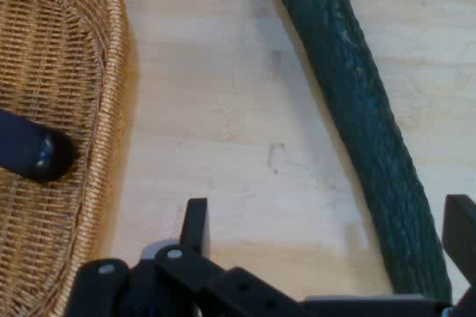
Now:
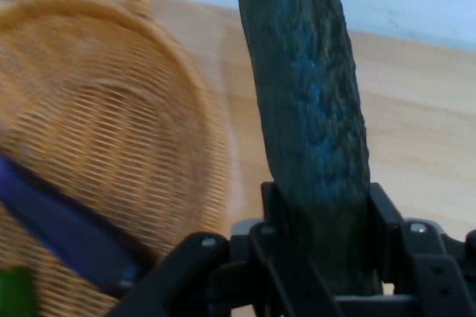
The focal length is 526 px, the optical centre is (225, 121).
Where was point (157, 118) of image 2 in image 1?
[63, 14]
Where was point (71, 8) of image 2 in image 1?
out of view
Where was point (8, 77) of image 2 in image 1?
out of view
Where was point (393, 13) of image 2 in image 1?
out of view
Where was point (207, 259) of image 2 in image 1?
on the gripper
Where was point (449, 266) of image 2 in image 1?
on the gripper
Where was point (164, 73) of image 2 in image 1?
out of view
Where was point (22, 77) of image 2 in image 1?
out of view
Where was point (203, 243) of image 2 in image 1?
on the gripper
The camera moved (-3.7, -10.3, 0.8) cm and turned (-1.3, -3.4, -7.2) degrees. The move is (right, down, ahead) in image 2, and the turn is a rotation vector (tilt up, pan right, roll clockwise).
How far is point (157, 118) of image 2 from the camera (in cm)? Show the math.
In image 1: (63, 14)
Lens distortion: small
Corrected for the turn = (63, 14) rotated by (1.3, 3.4, 7.2) degrees = (111, -14)
Shift in y = -14 - 118 = -132 px
Pixels from centre = -14 - 121 = -135 px
Depth = (focal length * move down - pixels from centre * move ahead) / shift = (526 * (-10.3) - (-135) * 0.8) / (-132) = (-5417.8 - (-108)) / (-132) = -5309.8 / (-132) = 40.2 cm
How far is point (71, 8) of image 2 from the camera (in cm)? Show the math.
In image 1: out of view, so can't triangulate
Estimated depth ~ 39.5 cm
